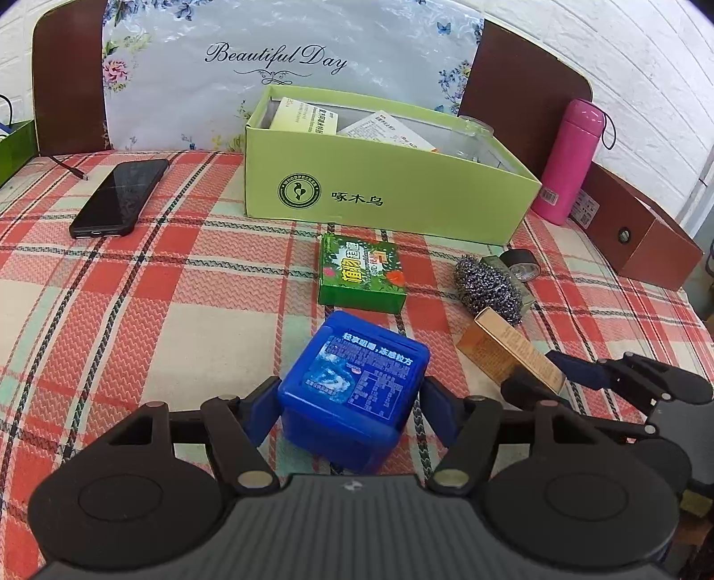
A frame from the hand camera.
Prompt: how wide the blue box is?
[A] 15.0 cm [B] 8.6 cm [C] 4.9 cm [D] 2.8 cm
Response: [C] 4.9 cm

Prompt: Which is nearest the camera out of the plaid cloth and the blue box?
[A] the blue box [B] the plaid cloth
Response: [A] the blue box

